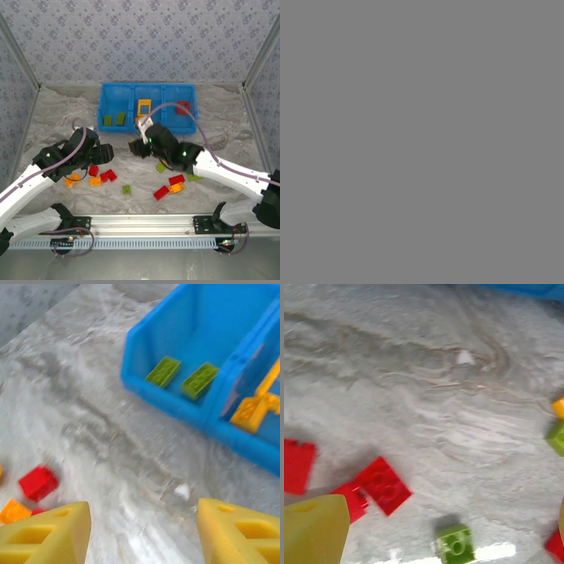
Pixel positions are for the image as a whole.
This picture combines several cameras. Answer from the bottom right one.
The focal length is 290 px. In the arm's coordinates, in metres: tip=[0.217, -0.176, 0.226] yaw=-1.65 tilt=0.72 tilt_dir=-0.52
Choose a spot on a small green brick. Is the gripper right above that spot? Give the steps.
Small green brick: pixel (455, 546)
Spot straight below the gripper: (383, 476)
Error right in the picture ≈ 0.073 m
Error up in the picture ≈ -0.069 m
Picture right, in the arm's axes = (cos(yaw), sin(yaw)) = (cos(-1.65), sin(-1.65)) = (-0.079, -0.997)
Picture up, in the arm's axes = (-sin(yaw), cos(yaw)) = (0.997, -0.079)
Move = error right × picture right + error up × picture up = 0.073 × (-0.079, -0.997) + (-0.069) × (0.997, -0.079) = (-0.075, -0.067) m
Target = tip + move = (0.217, -0.176) + (-0.075, -0.067) = (0.142, -0.243) m
Length of the move = √((-0.075)² + (-0.067)²) = 0.101 m
Lined up (within 0.02 m)? 0.101 ≥ 0.02, so no
